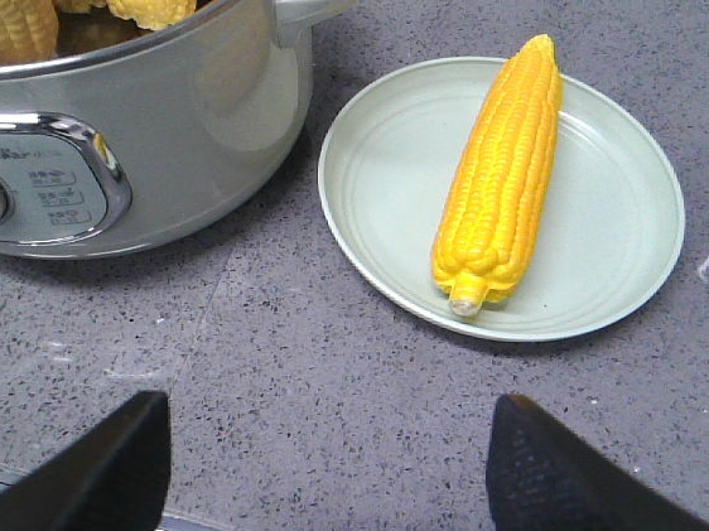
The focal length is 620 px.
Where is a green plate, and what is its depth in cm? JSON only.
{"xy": [611, 226], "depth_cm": 35.3}
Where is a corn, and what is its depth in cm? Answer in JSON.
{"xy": [482, 249], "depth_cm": 29.6}
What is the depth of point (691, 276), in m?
0.352
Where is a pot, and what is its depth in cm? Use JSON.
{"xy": [112, 150], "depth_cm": 25.9}
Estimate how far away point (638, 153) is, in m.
0.368
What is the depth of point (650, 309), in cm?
34.0
